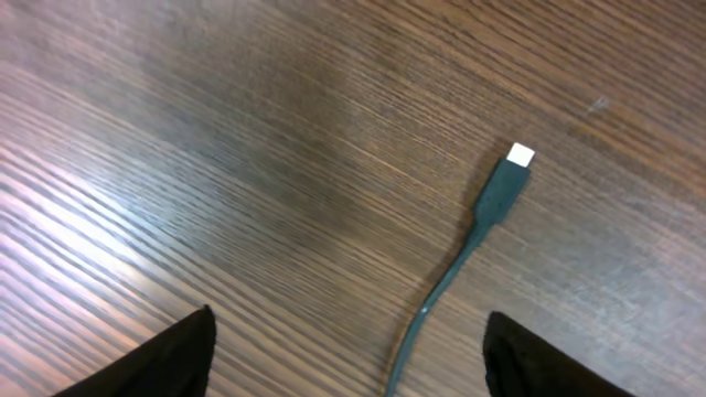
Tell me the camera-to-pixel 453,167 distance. 0.139 m
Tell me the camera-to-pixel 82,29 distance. 0.144 m
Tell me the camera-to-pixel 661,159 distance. 0.131 m
